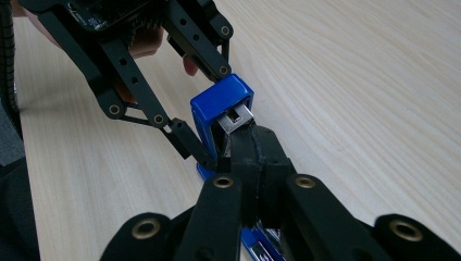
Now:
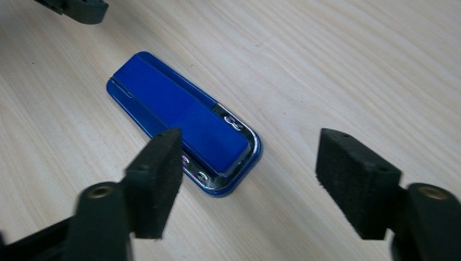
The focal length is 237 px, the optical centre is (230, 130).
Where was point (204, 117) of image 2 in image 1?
hidden
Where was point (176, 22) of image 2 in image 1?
[265, 113]
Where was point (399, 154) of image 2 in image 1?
out of view
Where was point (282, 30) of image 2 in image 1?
[363, 140]
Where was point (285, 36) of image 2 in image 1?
[366, 146]
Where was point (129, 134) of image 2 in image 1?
hidden
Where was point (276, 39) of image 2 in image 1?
[357, 147]
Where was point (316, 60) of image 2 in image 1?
[397, 176]
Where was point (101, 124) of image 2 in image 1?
[184, 196]
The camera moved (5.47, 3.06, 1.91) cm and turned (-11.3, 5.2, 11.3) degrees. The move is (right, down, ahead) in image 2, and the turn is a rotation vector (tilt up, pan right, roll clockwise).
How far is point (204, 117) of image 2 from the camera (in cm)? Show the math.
In image 1: hidden, so can't triangulate
Estimated depth ~ 16.9 cm
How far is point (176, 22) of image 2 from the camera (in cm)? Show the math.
In image 1: (265, 113)
Lens distortion: small
Without the rotation = (265, 113) rotated by (11.3, -5.2, -11.3) degrees = (235, 61)
Shift in x = 235 - 176 = 59 px
Pixels from centre = 235 - 230 = 5 px
Depth = (focal length * move right - pixels from centre * move ahead) / shift = (237 * 5.47 - 5 * 1.91) / 59 = (1296.39 - 9.55) / 59 = 1286.84 / 59 = 21.8 cm
